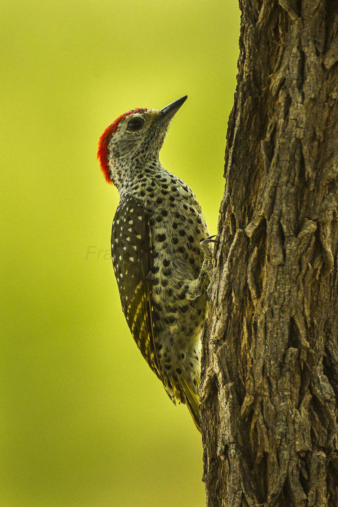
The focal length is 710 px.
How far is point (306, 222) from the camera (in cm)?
27.5
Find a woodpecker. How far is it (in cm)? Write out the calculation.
Location: (158, 250)
Endpoints: (133, 110), (198, 427)
Size in pixels = sqrt((198 - 133)^2 + (427 - 110)^2) = 324 px
Real size: about 18.5 cm
Distance from the camera = focal length * real size / size in pixels = 710 * 18.5 / 324 = 40.5 cm
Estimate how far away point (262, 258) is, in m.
0.283
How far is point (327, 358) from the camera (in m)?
0.282
